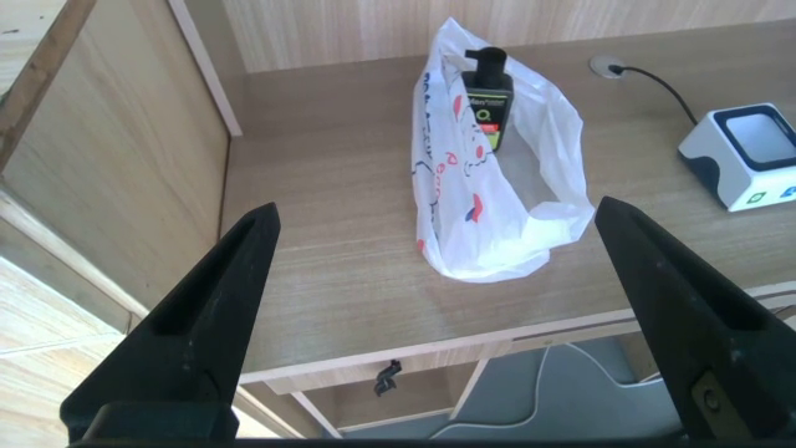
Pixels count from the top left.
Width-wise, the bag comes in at 20 centimeters.
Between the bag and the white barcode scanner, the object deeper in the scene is the white barcode scanner.
